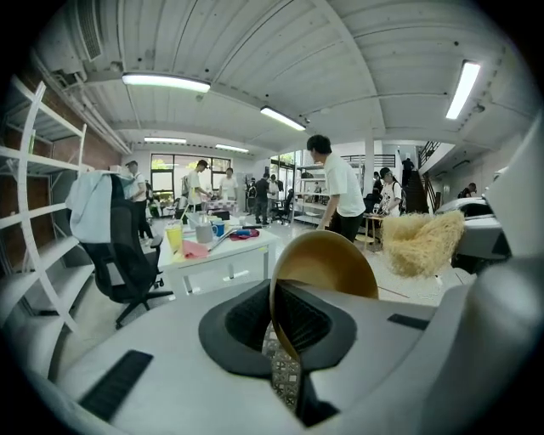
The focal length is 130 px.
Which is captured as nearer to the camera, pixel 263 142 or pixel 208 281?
pixel 208 281

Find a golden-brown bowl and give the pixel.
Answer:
(328,263)

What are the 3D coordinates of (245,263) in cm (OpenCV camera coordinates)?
(-39.0, 68.2, 176.7)

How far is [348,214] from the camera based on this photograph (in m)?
1.12

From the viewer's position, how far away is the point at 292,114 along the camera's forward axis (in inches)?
97.94

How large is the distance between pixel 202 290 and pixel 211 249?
1010 mm

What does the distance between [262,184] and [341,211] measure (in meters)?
2.54

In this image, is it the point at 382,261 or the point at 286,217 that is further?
the point at 286,217

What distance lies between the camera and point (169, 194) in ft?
13.51

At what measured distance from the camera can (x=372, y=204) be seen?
2.62 meters

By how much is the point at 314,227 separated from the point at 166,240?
3509 mm

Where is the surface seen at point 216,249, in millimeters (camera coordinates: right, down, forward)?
(-257, 151, 552)

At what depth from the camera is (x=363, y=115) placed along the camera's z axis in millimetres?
2028

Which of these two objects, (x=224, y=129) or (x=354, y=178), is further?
(x=224, y=129)

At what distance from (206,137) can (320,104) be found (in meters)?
3.23

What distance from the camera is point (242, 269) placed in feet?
5.31

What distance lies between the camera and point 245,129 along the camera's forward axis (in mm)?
3312

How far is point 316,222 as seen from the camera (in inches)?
139.54
